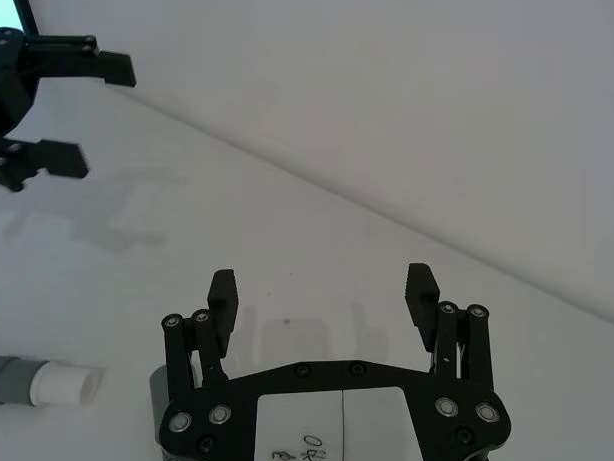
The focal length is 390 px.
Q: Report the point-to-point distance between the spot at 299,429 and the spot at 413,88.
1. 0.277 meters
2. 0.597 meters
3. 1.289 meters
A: 1
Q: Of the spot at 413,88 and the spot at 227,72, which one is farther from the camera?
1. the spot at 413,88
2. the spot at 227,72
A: 2
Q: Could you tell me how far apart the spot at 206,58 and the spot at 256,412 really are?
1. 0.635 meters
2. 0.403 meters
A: 2
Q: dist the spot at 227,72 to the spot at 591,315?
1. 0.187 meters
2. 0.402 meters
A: 2
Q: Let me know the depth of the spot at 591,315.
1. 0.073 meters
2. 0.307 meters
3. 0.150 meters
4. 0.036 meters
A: 2
